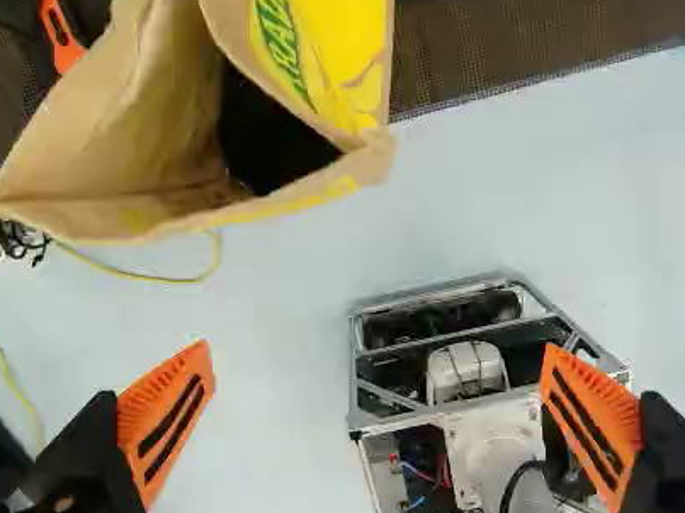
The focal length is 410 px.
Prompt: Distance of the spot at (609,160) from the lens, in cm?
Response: 112.1

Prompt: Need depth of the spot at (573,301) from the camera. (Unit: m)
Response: 1.266

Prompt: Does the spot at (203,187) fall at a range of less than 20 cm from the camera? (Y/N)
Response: N

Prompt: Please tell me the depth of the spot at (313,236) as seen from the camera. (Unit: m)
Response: 1.212

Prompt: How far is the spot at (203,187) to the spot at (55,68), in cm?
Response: 24.3

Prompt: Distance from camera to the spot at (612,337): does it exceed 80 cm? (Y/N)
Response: Y

